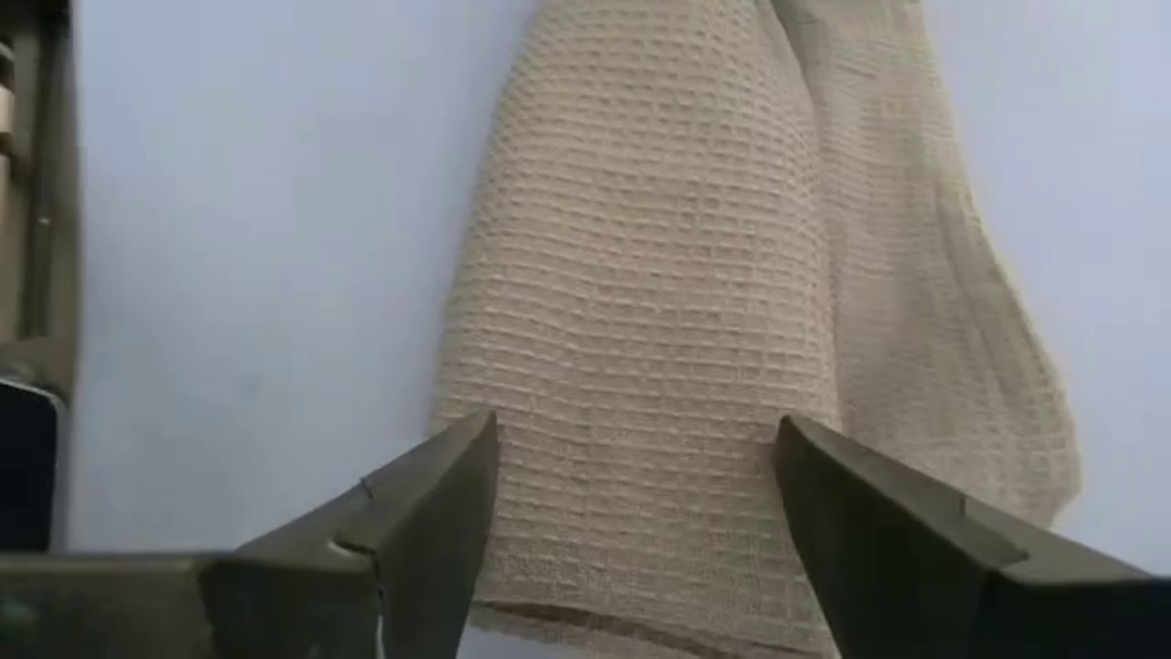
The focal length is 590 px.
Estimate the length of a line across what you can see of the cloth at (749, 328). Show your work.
Physical size ≈ 13.5 cm
Edge pixels: (447, 328), (1029, 328)
Size in the image = 1029 - 447 = 582 px
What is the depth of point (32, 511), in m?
0.119
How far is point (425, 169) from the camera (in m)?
0.172
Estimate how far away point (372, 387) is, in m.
0.150
